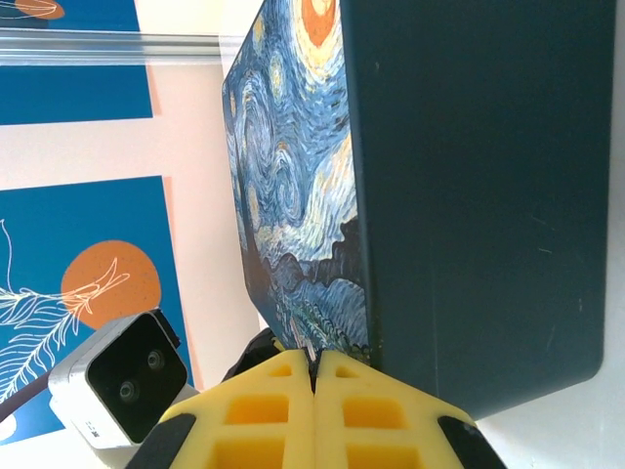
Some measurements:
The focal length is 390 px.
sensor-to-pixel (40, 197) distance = 25.4 inches
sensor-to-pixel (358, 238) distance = 3.4 inches
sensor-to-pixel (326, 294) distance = 4.3 inches
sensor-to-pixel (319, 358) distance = 3.3 inches
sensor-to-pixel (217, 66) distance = 29.0 inches
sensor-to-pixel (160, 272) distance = 27.6 inches
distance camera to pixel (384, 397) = 2.8 inches
